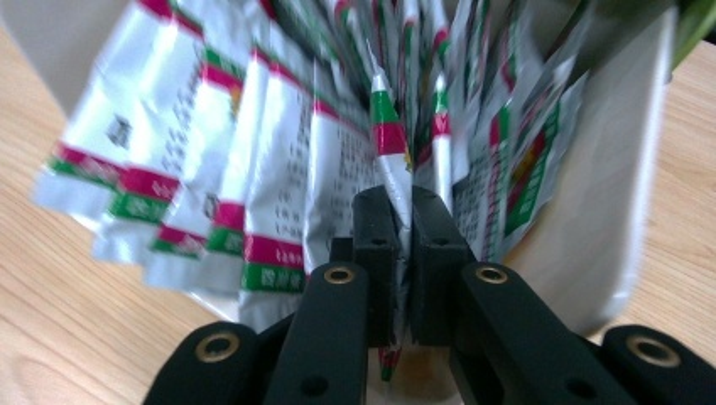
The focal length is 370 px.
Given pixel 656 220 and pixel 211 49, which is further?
pixel 656 220

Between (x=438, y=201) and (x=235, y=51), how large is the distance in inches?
2.95

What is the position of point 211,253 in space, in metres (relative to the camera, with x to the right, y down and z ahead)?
(-0.037, 0.013, 0.094)

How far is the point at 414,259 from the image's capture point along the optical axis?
8.5cm

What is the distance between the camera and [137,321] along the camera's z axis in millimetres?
145

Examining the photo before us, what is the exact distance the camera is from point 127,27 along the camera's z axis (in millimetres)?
98

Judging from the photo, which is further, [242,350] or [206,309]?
[206,309]

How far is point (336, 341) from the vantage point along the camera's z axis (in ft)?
0.183

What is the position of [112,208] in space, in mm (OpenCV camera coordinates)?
(-59, 2, 88)

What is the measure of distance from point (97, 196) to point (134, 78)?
33mm

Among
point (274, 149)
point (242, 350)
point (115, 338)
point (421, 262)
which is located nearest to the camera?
point (242, 350)

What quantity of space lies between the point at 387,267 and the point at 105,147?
77mm

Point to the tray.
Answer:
(591, 228)

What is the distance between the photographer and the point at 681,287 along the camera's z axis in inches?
7.36

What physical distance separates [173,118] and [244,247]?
0.039 metres

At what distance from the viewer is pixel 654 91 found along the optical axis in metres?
0.062

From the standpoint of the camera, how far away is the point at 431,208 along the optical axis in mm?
92

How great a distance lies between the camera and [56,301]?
5.72 inches
